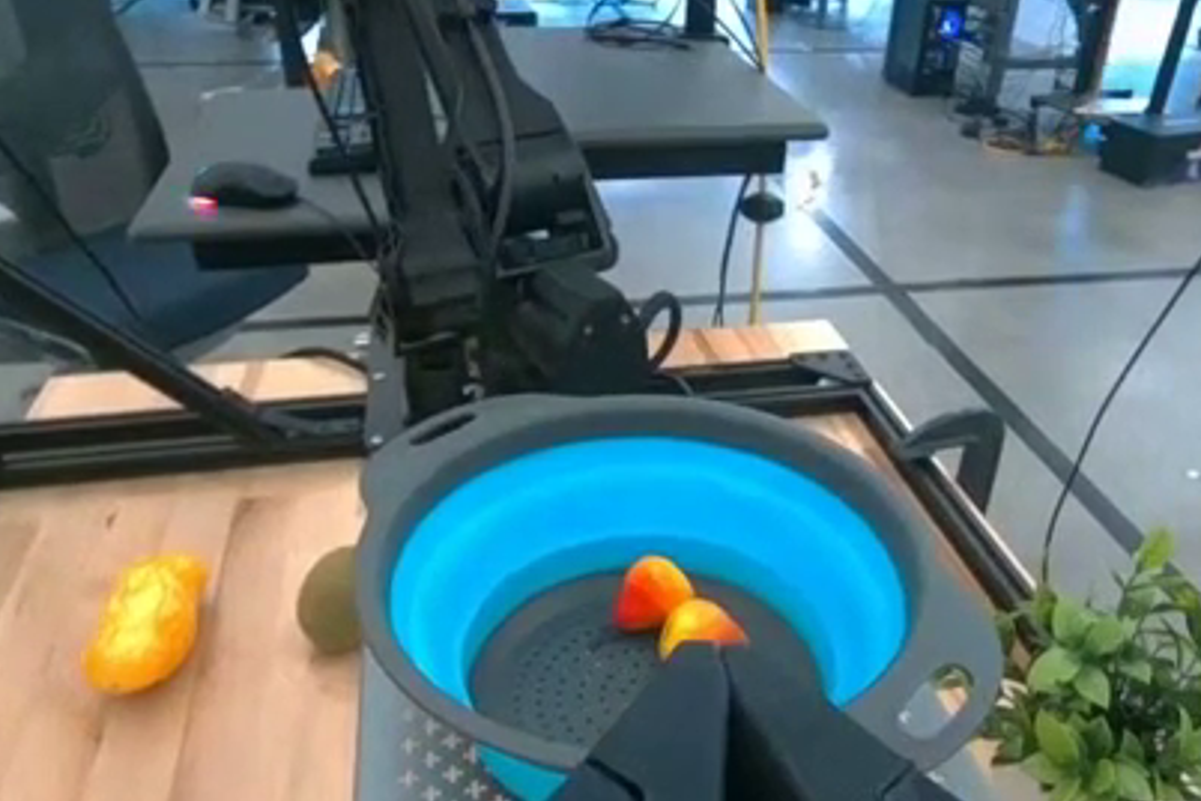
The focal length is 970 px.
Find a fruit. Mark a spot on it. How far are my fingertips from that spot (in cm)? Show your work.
Where the fingertips would meet: pixel (733, 677), depth ≈ 10.9 cm
Fruit: pixel (658, 587), depth ≈ 40.0 cm
Forward = object depth − fingertip depth = 40.0 − 10.9 = 29.1 cm
Right of the fingertips ≈ -0.3 cm
Down from the fingertips ≈ 1.2 cm
Straight-line distance = √(forward² + right² + down²) = √(29.1² + (-0.3)² + 1.2²) = 29.1 cm
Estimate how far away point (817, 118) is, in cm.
111.4
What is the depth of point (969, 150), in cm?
439.2
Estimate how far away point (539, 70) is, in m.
1.26
